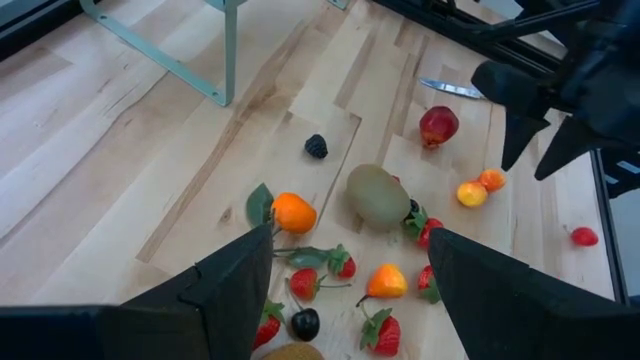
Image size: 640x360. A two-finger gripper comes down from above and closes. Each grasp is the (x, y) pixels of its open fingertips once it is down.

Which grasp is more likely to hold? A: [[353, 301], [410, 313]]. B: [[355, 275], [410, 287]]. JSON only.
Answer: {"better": "B", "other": "slips"}

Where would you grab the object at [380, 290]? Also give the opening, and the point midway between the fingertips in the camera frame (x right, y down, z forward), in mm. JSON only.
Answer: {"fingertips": [[354, 277], [411, 293]], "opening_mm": 59, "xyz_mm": [58, 98, 307]}

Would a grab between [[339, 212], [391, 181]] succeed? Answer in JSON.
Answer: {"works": true}

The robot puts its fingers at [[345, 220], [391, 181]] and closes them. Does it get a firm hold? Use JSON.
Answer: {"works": true}

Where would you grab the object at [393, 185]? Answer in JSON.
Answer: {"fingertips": [[345, 170], [400, 231]]}

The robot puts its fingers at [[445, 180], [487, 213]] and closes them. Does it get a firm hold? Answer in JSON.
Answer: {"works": true}

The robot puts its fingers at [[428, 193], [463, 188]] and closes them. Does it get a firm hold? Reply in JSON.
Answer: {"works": false, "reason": "finger_hits_object"}

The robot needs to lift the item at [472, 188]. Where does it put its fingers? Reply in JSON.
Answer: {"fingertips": [[452, 181], [480, 215]]}

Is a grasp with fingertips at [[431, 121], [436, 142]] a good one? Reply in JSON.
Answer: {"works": false, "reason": "too_narrow"}

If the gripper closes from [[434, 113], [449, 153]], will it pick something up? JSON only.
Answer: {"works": true}

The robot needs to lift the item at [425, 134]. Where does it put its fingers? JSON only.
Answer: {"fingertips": [[412, 116], [452, 148]]}

